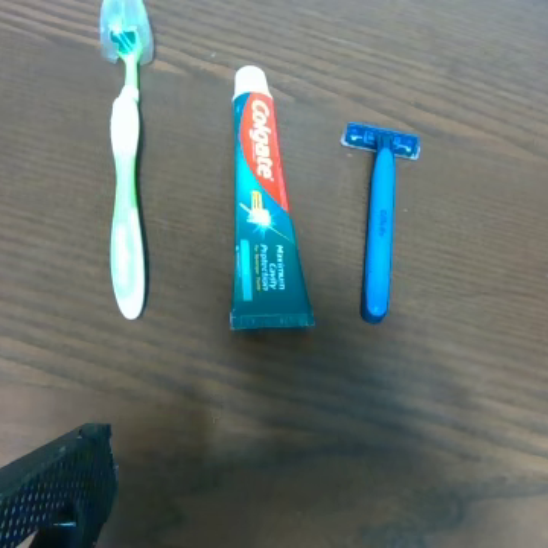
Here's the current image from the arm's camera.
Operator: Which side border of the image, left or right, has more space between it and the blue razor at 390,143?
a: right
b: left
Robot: b: left
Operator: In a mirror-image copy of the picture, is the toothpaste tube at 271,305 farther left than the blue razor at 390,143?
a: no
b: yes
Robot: a: no
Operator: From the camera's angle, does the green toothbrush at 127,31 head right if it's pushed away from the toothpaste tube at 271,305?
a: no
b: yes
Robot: a: no
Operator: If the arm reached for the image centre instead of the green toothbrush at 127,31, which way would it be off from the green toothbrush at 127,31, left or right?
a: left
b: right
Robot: b: right
